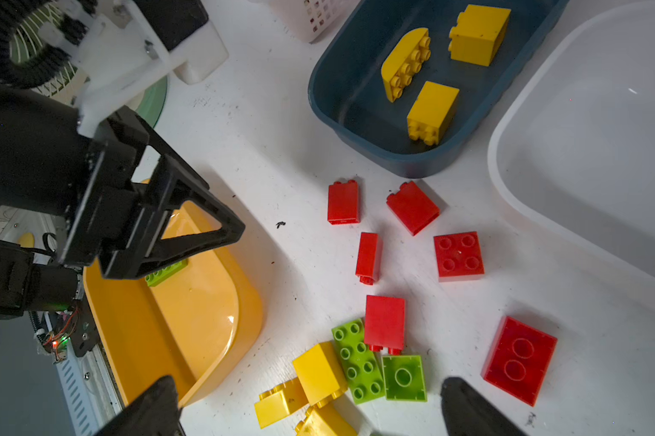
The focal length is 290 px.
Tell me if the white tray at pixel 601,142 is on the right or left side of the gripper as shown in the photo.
right
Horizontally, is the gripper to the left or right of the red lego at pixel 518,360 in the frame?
left
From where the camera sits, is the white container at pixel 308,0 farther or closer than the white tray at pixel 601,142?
farther
